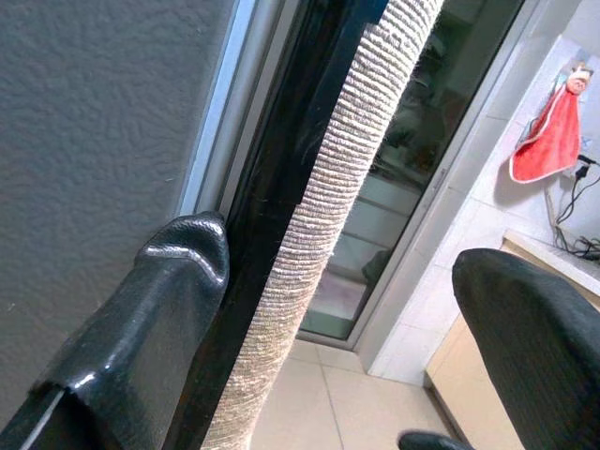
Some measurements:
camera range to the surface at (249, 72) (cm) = 9
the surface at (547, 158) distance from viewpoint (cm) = 99
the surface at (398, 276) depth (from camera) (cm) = 124
